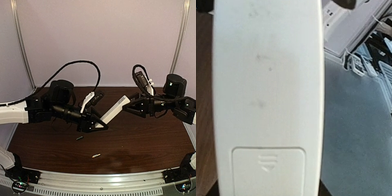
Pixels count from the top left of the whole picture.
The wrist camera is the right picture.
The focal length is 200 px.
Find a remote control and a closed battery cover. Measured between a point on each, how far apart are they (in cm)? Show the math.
Remote control: at (264, 77), depth ≈ 5.7 cm
Closed battery cover: at (267, 167), depth ≈ 5.8 cm
Difference across the image ≈ 2.8 cm
Depth difference = 5.8 - 5.7 = 0.1 cm
Total distance = √(difference across the image² + depth difference²) = √(2.8² + 0.1²) = 2.8 cm
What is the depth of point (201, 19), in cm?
57.1
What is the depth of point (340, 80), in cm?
65.5
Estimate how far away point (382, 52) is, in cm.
109.8
